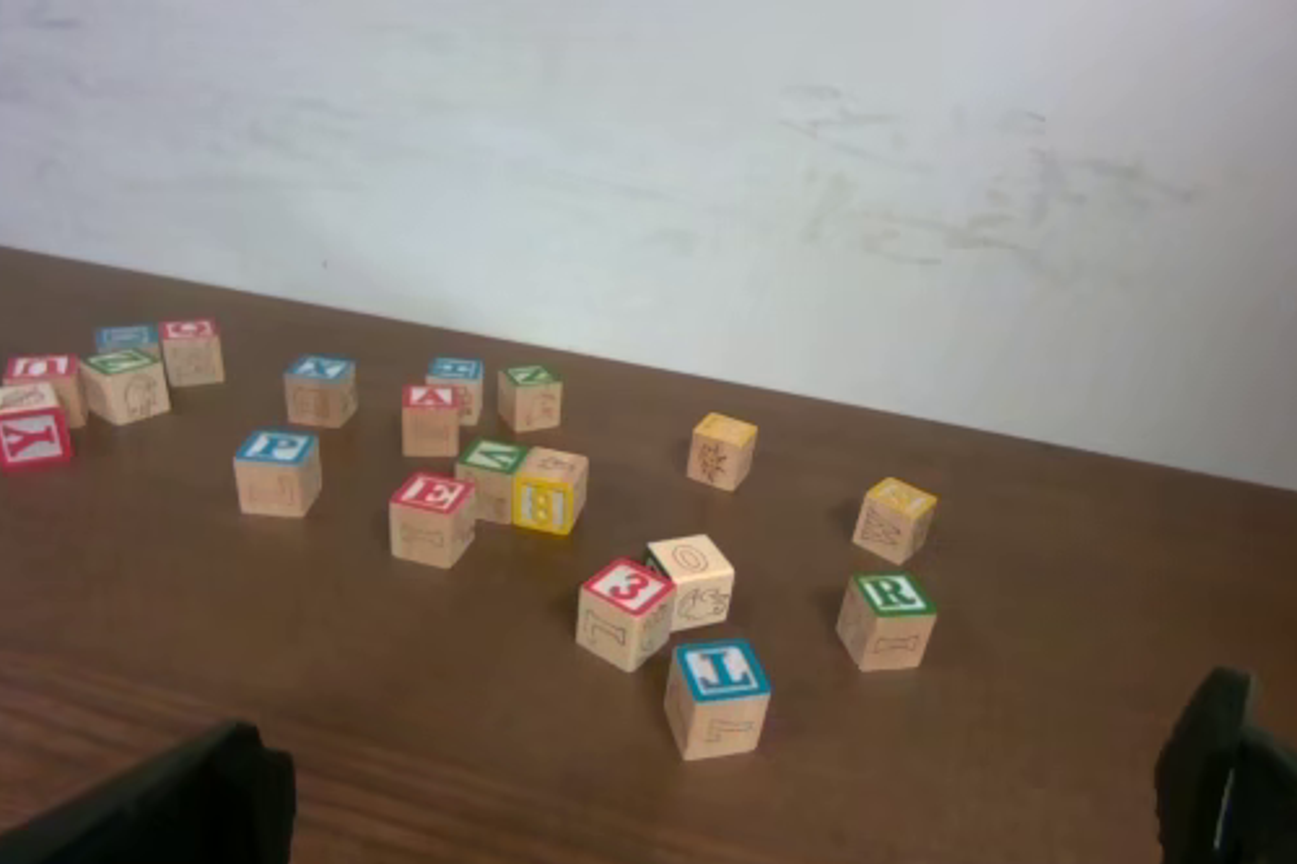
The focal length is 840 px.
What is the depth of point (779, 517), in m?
0.47
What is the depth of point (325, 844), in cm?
26.5
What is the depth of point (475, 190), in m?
0.59
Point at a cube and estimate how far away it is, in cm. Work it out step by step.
Location: (719, 691)
Opposite edges: (711, 644), (723, 752)
Span in the image = sqrt((723 - 711)^2 + (752 - 644)^2) = 109 px
Real span ≈ 4.0 cm
Distance from the camera = focal length * real span / span in the image = 840 * 4.0 / 109 = 30.8 cm
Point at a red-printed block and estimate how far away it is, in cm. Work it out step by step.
Location: (27, 429)
Opposite edges: (18, 386), (33, 465)
Span in the image = sqrt((33 - 18)^2 + (465 - 386)^2) = 80 px
Real span ≈ 4.0 cm
Distance from the camera = focal length * real span / span in the image = 840 * 4.0 / 80 = 42.0 cm
